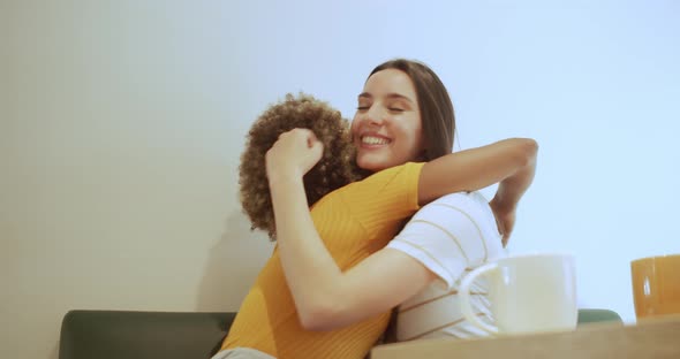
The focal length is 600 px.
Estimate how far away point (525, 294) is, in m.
0.577
